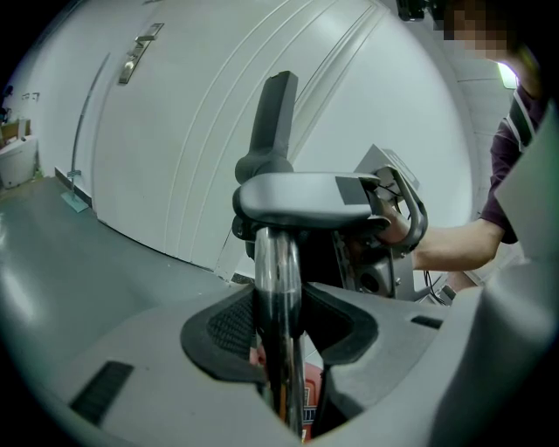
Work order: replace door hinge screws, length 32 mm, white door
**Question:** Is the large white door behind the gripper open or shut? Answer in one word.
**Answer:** Shut

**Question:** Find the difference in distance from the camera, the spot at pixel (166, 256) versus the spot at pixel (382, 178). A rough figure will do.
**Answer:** ~52 cm

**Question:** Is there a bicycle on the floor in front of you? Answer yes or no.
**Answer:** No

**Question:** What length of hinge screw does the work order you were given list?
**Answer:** 32 mm

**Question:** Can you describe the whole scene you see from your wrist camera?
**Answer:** Your gripper's dark-padded jaws are around a shiny chrome shaft topped by a silver and black head. Behind it are a white door with a metal handle and a smooth grey floor, with a broom-like tool leaning against the wall on the left. On the right, a person in a dark sleeve is reaching toward a piece of equipment.

